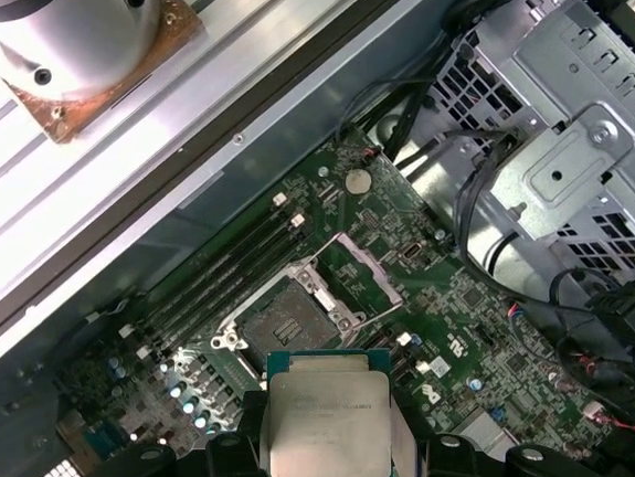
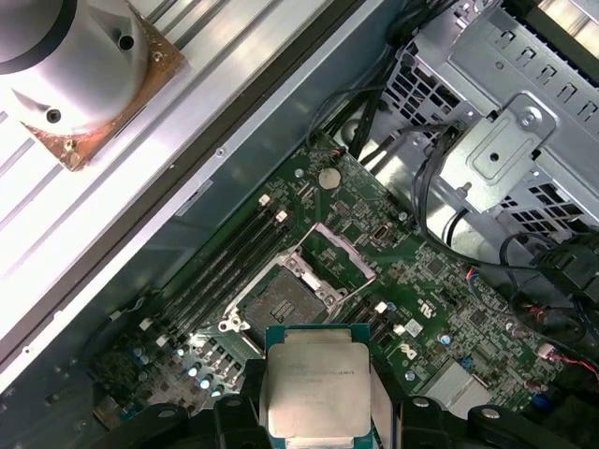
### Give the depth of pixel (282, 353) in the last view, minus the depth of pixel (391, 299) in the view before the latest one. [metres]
-0.178m

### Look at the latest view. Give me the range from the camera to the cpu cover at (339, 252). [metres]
about 0.333m

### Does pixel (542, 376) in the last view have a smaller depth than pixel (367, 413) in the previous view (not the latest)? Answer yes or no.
no

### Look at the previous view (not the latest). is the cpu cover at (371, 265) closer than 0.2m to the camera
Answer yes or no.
no

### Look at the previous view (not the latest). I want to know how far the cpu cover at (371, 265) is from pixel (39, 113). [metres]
about 0.296m

